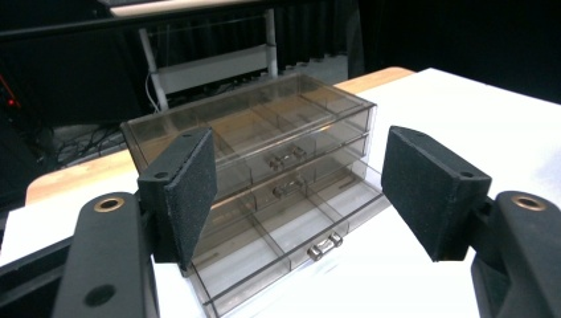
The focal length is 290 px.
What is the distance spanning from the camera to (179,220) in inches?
3.01

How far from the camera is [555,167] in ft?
1.167

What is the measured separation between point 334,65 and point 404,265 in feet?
8.523

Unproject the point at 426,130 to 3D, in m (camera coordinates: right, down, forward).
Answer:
(0.230, -0.043, 0.445)

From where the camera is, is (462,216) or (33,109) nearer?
(462,216)

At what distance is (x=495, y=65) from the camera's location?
912mm

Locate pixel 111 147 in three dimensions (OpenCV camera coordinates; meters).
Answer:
(-0.989, -0.063, 1.682)

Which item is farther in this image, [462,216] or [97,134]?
[97,134]

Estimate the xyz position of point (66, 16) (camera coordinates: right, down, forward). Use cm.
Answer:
(-104.6, -69.8, 139.9)

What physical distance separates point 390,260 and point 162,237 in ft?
0.798

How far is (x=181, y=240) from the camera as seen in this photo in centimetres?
7.8

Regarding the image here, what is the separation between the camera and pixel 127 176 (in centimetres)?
38.9

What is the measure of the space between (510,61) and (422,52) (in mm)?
361

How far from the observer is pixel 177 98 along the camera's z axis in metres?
2.162

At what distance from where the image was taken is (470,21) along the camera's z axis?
3.138ft

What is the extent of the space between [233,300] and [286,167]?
11.9 cm

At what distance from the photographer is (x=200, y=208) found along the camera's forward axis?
92 millimetres

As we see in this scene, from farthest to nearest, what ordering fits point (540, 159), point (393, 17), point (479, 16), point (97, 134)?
point (97, 134) → point (393, 17) → point (479, 16) → point (540, 159)

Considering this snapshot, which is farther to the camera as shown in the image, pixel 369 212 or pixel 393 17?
pixel 393 17

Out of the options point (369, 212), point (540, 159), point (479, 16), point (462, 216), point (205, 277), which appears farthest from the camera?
point (479, 16)

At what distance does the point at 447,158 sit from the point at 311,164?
0.665 ft

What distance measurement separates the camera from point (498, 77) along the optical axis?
0.916 metres

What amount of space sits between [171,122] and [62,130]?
2065 millimetres
